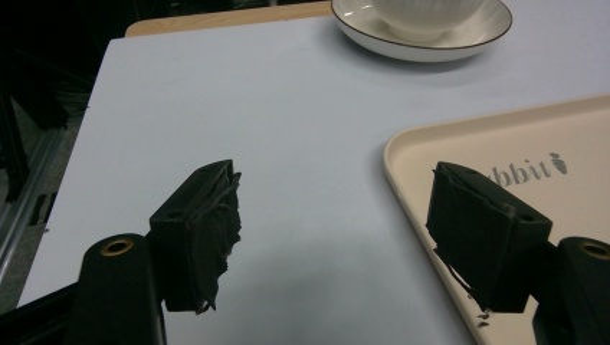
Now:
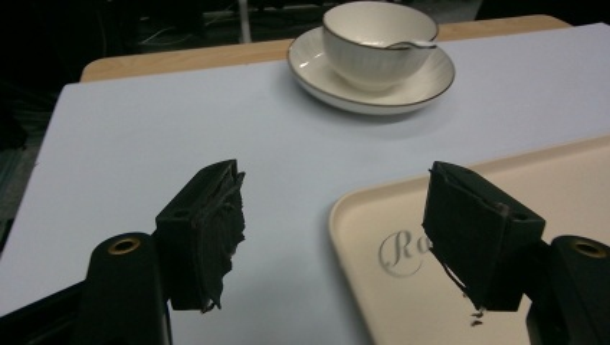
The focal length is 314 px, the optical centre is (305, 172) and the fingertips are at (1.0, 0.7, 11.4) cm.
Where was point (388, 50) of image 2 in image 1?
out of view
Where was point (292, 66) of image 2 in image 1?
[336, 14]
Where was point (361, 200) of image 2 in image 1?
[413, 141]
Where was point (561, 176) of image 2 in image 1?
out of view
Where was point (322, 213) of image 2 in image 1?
[375, 154]
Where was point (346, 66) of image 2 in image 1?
[395, 11]
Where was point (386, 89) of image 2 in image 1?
[438, 38]
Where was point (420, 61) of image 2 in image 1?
[475, 4]
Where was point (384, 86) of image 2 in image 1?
[437, 34]
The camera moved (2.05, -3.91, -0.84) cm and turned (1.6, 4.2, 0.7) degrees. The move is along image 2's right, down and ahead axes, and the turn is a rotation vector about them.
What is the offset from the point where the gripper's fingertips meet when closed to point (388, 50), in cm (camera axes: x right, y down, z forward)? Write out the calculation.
Same point in image 1: out of view, so can't triangulate
Depth ≈ 27.1 cm
Right of the camera ≈ 7.3 cm
Down from the camera ≈ -10.6 cm
From the fingertips = (right, down, depth) − fingertips = (7.3, -10.6, 27.1) − (1.0, 0.7, 11.4) = (6.3, -11.3, 15.7) cm
Between the fingers? no
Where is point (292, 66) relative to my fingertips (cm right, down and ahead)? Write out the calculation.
Same point in image 1: (336, 14)
Lens distortion: small
Without the rotation = (336, 14) rotated by (-1.6, -4.2, -0.7) degrees = (311, 25)
Parallax in y = 25 − 66 = -41 px
Pixels from centre = 25 − 172 = -147 px
Depth = (focal length × move down − pixels from centre × move ahead) ÷ parallax = (314 × (-3.91) − (-147) × (-0.84)) ÷ (-41) = (-1227.74 − 123.48) ÷ (-41) = -1351.22 ÷ (-41) = 33.0 cm
Right of the camera = (x − centre x) × depth ÷ focal length = (292 − 305) × 33.0 ÷ 314 = -1.4 cm
Down from the camera = (y − centre y) × depth ÷ focal length = (66 − 172) × 33.0 ÷ 314 = -11.1 cm
From the fingertips = (right, down, depth) − fingertips = (-1.4, -11.1, 33.0) − (1.0, 0.7, 11.4) = (-2.4, -11.8, 21.6) cm
Between the fingers? no
